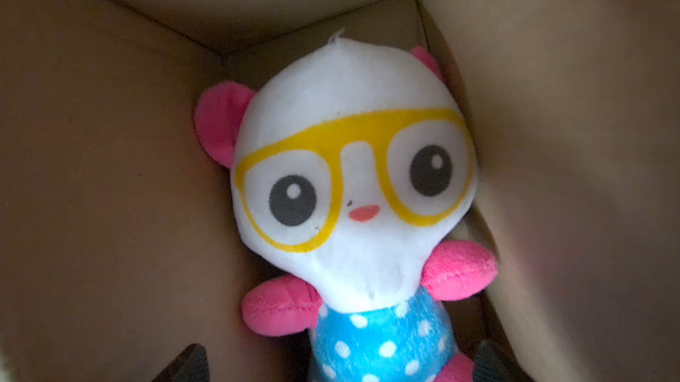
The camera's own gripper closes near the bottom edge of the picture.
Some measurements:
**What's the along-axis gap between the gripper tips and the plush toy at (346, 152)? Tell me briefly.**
56 millimetres more.

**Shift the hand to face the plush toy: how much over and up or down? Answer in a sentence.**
Shift it 6 millimetres to the right and 40 millimetres up.

